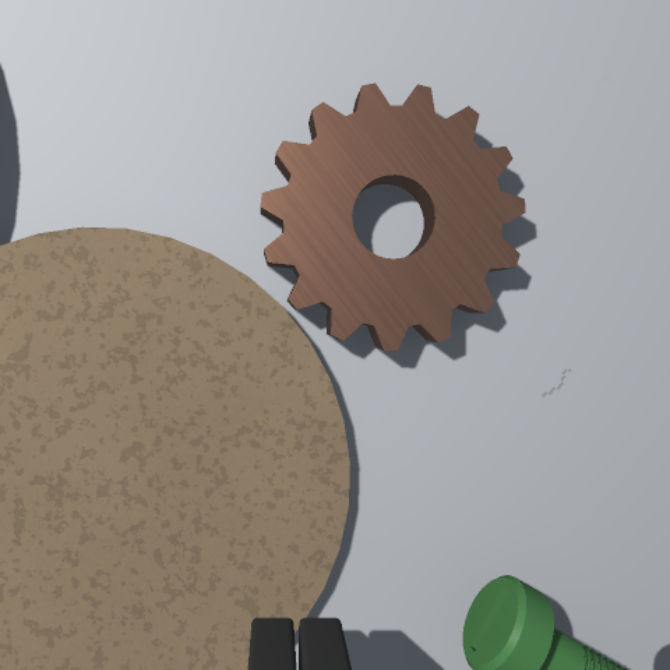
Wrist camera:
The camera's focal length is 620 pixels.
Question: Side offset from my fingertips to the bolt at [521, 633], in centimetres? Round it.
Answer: Right 4 centimetres.

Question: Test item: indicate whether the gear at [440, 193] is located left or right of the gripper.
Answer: Right.

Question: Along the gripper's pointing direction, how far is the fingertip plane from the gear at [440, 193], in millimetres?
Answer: 15 millimetres.

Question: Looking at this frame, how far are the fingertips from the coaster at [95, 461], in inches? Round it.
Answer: 2 inches.

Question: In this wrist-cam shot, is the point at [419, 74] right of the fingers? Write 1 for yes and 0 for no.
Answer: 1

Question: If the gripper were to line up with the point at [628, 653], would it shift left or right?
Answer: Right.

